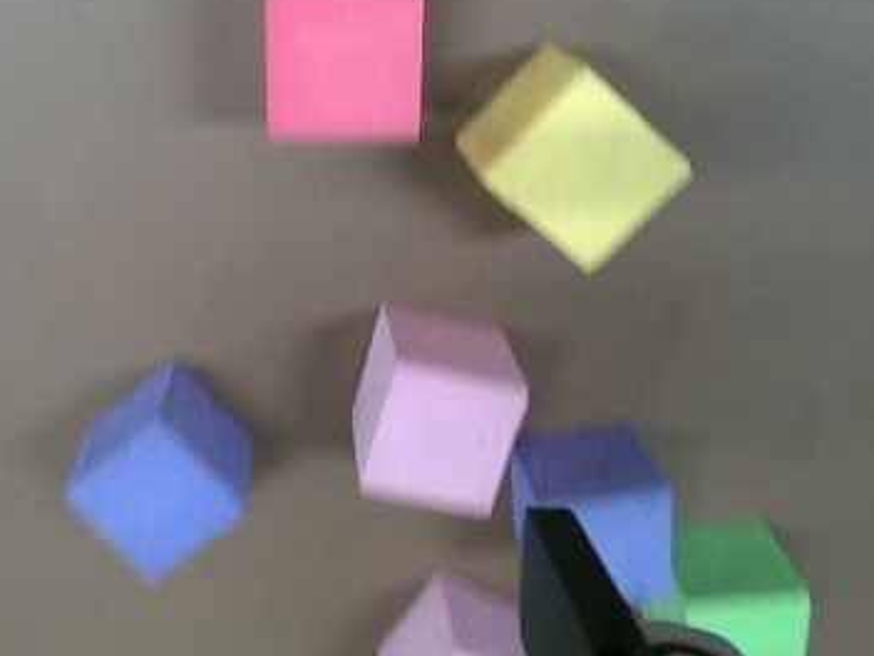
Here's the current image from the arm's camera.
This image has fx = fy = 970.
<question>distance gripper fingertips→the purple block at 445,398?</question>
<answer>Approximately 0.26m.</answer>
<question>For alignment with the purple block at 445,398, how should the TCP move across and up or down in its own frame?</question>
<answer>Right: 0.07m, down: 0.05m.</answer>
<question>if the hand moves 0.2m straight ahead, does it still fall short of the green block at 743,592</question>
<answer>Yes.</answer>
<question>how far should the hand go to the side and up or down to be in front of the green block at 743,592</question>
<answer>Right: 0.22m, down: 0.16m.</answer>
